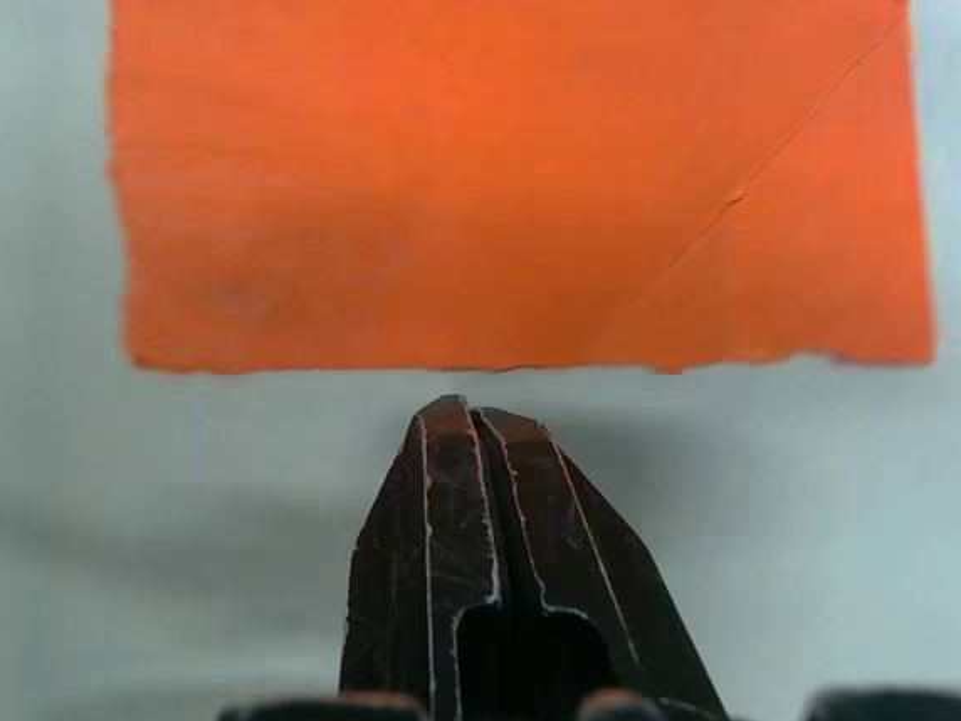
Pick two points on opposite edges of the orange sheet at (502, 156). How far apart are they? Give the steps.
Real size ≈ 13.7 cm
Opposite edges: (112, 159), (915, 153)
Size in pixels = √((915 - 112)² + (159 - 153)²) = 803 px
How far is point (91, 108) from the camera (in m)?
0.10
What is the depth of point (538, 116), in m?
0.10
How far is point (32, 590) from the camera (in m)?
0.09
